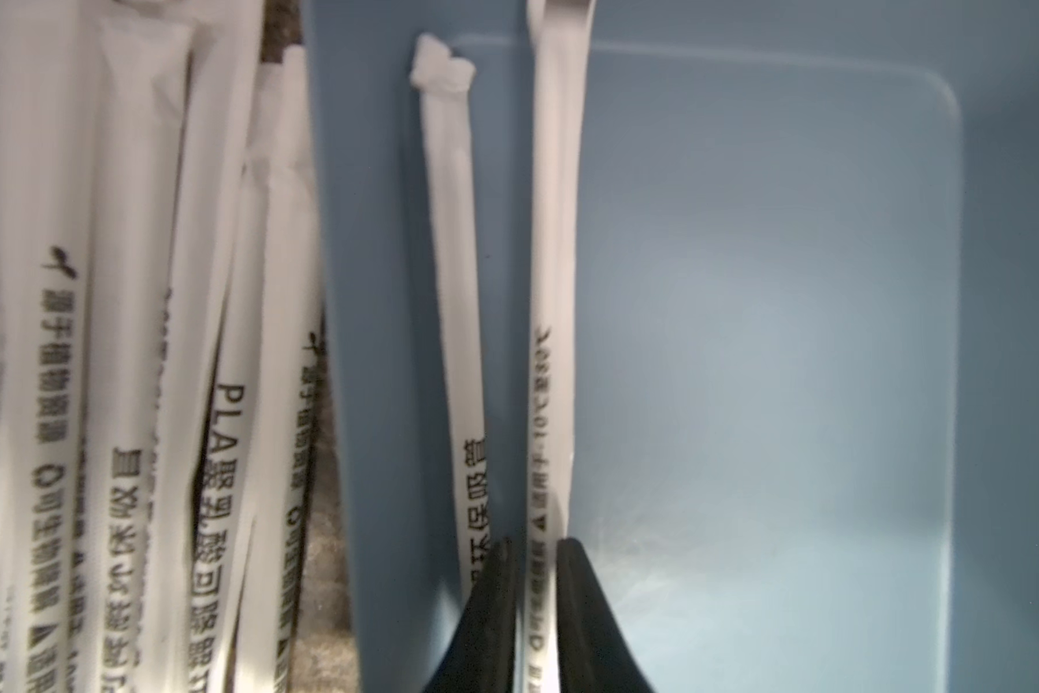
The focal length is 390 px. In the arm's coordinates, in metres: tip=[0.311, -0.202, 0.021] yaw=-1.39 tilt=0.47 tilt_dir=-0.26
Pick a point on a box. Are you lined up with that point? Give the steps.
Box: at (766, 359)
Where the gripper would land: (529, 555)
Offset right in the image ~ 0.063 m
Offset up in the image ~ 0.044 m
Image right, in the arm's axes = (cos(yaw), sin(yaw)) = (cos(-1.39), sin(-1.39)) = (0.180, -0.984)
Image up, in the arm's axes = (-sin(yaw), cos(yaw)) = (0.984, 0.180)
Move = offset right * image right + offset up * image up = 0.063 * (0.180, -0.984) + 0.044 * (0.984, 0.180) = (0.055, -0.054) m
New position = tip + move = (0.311, -0.202) + (0.055, -0.054) = (0.366, -0.256) m
Distance to move = sqrt(0.055**2 + (-0.054)**2) = 0.077 m
Lined up (within 0.02 m)? 0.077 >= 0.02, so no
